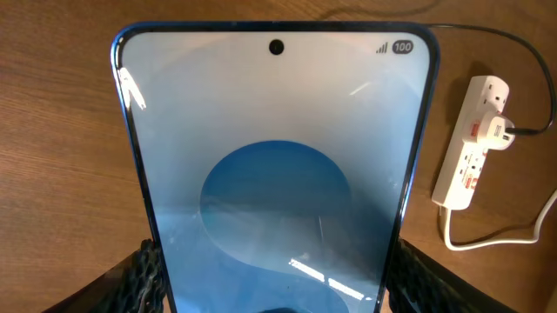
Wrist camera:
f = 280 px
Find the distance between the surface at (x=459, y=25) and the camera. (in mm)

403mm

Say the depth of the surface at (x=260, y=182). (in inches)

3.1in

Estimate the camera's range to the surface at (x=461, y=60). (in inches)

16.5in

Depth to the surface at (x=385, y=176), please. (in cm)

7.9cm

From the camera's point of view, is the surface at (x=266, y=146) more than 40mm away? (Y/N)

Y

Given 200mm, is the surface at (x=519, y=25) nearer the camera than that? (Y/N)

N

